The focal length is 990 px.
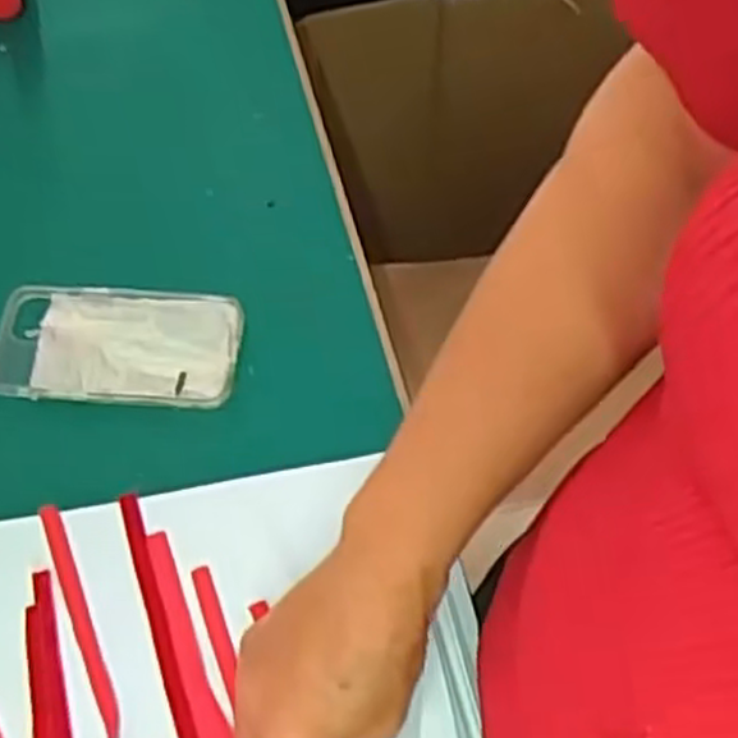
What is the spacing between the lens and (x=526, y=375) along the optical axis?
1.209 ft

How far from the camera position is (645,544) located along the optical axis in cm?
26.9

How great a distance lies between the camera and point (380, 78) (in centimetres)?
108.2

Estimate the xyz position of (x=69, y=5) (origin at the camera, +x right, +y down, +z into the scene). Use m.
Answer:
(-0.235, -0.285, 0.770)

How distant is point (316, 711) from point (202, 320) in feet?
0.937

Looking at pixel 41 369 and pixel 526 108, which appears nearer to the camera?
pixel 41 369

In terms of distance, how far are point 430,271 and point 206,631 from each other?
437mm

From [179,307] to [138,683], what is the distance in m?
0.236

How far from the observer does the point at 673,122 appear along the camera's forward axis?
35.8 centimetres

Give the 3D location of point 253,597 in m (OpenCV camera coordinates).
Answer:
(-0.057, 0.112, 0.483)

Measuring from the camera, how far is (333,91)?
108.5 centimetres

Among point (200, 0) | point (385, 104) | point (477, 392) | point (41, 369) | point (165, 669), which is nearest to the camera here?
point (477, 392)

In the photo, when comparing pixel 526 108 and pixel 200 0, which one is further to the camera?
pixel 526 108

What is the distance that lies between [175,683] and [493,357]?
8.97 inches

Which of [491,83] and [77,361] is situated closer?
[77,361]

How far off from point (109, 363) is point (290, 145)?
0.187 metres

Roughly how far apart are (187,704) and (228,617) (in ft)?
0.146

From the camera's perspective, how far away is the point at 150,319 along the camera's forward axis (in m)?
0.607

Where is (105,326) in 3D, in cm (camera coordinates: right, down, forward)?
(-16.3, -2.6, 60.7)

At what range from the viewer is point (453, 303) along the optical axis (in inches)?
33.80

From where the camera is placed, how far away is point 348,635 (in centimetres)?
39.0

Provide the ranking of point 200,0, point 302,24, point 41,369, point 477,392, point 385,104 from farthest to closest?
point 385,104 > point 302,24 > point 200,0 > point 41,369 > point 477,392

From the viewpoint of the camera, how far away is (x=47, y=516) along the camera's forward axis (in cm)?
50.7
